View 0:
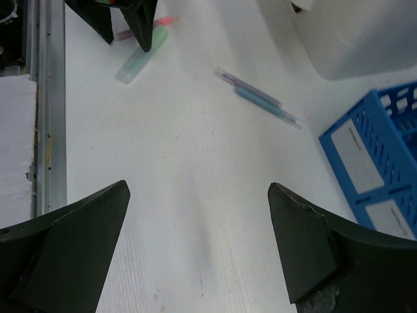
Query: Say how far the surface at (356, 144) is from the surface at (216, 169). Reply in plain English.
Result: My estimate is 182 mm.
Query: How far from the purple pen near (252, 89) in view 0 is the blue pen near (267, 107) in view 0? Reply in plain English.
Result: It comes to 38 mm.
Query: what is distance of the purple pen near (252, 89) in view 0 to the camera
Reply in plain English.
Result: The camera is 402 mm from the purple pen near (252, 89) in view 0.
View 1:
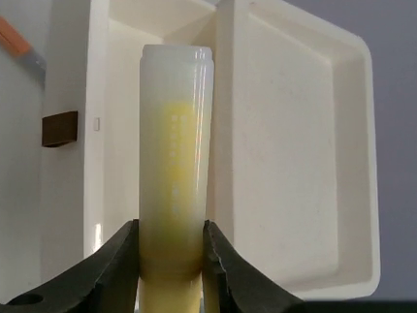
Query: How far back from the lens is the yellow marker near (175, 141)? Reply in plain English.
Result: It's roughly 122 mm from the lens.
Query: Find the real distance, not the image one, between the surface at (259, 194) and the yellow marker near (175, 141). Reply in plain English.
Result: Around 199 mm.
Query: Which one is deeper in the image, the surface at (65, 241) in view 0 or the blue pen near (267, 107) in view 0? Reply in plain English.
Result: The blue pen near (267, 107) in view 0 lies farther out.
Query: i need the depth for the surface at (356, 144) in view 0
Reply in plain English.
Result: I'd say 312 mm.
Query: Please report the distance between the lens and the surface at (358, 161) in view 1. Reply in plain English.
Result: Maybe 404 mm.
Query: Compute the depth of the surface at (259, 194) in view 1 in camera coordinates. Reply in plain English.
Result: 311 mm, roughly.
